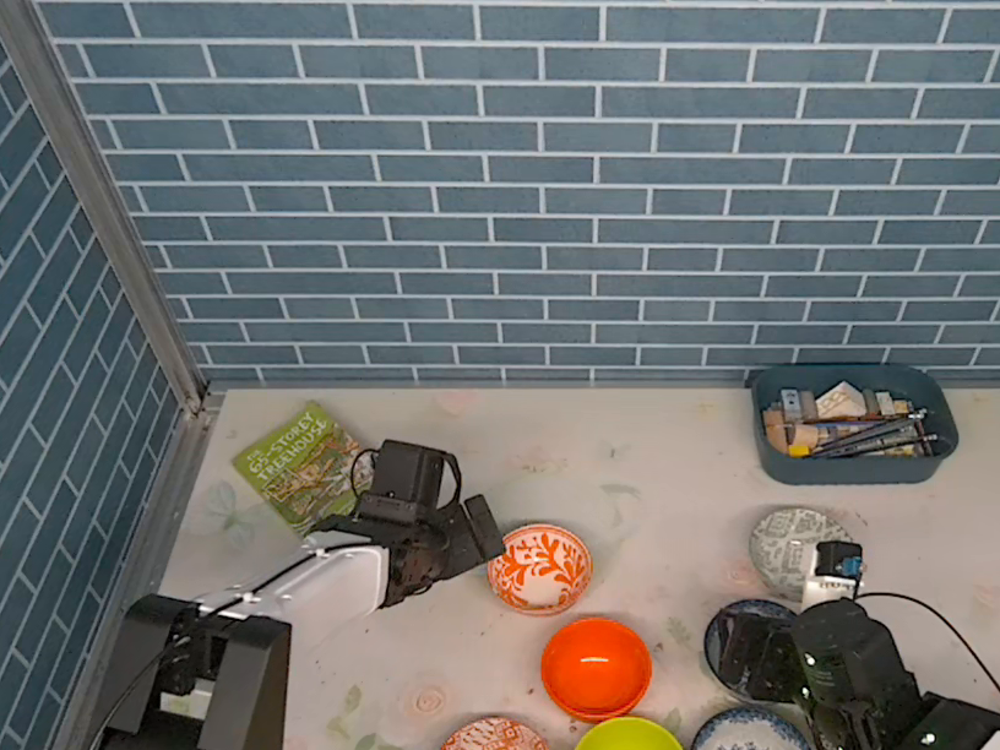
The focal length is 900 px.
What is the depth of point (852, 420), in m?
1.171
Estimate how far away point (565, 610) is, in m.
0.965
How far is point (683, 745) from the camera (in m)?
0.862
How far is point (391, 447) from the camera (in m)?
0.777
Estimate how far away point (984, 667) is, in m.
0.765
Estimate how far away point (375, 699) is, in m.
0.938
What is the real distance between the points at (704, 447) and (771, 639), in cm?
45.7
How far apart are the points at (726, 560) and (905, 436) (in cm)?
30.1
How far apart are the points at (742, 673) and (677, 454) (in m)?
0.427
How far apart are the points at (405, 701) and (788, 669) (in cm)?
41.3
